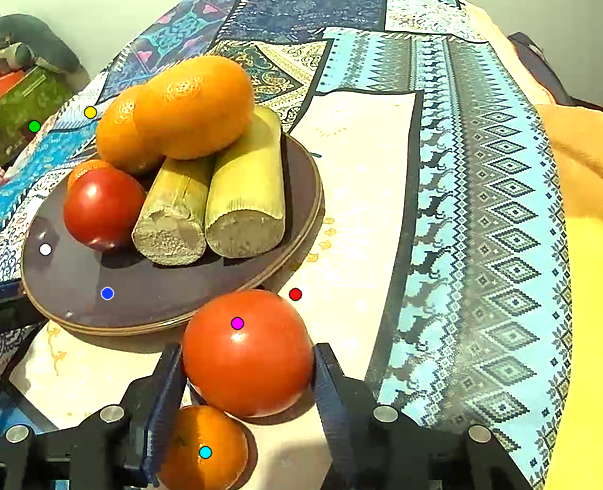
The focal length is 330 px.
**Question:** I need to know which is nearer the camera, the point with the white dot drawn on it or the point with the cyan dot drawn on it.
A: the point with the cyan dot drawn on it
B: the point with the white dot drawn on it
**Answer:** A: the point with the cyan dot drawn on it

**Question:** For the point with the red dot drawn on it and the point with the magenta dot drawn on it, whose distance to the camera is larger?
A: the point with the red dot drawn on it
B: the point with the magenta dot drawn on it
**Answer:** A: the point with the red dot drawn on it

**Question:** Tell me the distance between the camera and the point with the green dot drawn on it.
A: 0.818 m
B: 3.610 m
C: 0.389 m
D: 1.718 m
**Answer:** A: 0.818 m

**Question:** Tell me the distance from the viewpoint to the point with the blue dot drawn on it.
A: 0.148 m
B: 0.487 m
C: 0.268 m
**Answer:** A: 0.148 m

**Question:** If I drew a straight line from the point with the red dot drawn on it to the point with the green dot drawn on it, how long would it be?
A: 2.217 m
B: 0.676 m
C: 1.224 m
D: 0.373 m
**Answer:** C: 1.224 m

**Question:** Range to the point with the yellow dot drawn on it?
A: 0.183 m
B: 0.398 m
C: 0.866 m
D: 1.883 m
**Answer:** B: 0.398 m

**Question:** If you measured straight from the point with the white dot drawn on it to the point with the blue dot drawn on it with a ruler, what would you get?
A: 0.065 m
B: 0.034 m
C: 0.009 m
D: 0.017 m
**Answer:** A: 0.065 m

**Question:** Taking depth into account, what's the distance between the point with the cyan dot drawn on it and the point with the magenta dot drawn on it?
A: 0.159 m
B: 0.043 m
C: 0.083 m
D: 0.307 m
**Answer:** B: 0.043 m

